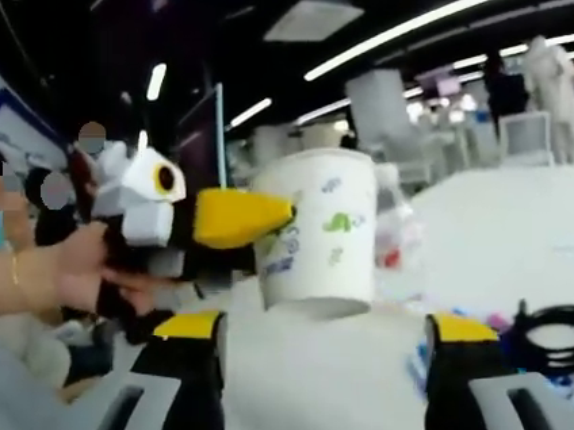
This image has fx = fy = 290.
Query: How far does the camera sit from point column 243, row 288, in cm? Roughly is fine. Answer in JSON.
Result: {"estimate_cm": 53}
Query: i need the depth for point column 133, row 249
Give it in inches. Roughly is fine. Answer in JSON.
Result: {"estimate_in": 8}
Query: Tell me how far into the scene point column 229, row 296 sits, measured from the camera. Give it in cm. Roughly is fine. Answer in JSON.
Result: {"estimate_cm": 51}
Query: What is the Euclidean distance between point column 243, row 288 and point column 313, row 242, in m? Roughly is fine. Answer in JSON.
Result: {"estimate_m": 0.43}
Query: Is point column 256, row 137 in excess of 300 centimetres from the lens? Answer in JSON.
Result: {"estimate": true}
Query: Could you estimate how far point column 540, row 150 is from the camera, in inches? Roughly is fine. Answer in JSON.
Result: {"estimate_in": 55}
